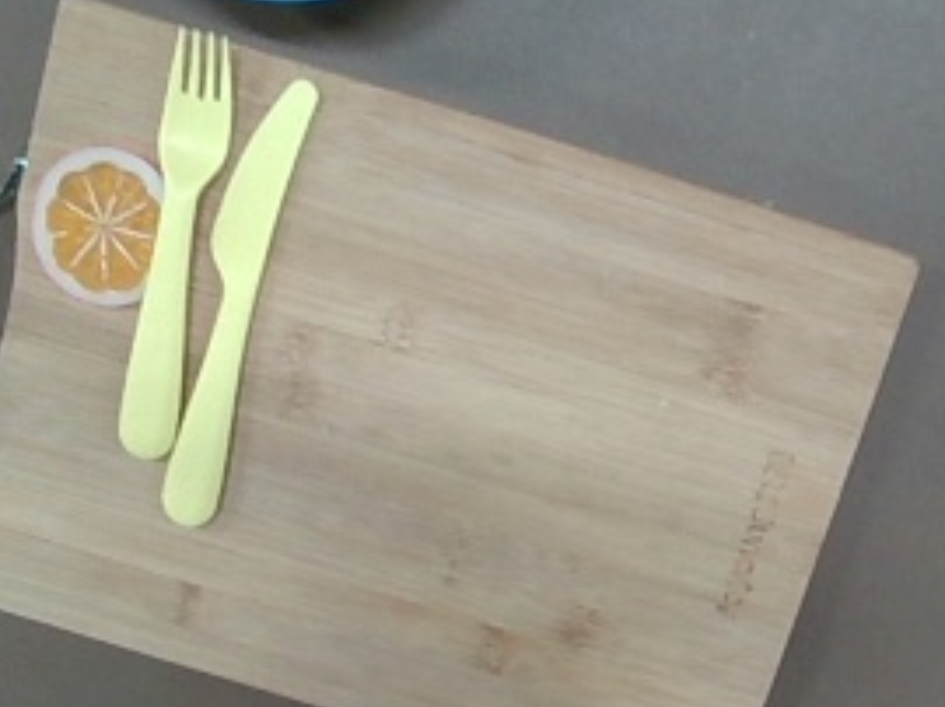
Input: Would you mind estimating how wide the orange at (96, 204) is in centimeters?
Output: 4.7 cm
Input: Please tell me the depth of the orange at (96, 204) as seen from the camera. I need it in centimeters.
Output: 50.2 cm
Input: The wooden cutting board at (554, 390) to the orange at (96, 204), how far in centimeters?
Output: 18.4 cm
